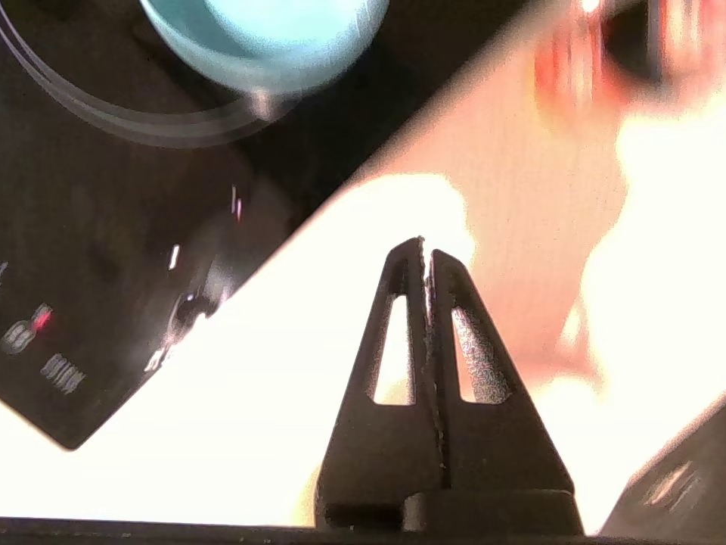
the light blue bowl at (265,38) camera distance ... 26.1 cm
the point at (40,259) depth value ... 29.9 cm
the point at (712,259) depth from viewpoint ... 32.5 cm
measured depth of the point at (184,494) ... 33.3 cm
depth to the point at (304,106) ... 29.3 cm
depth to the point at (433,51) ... 29.2 cm
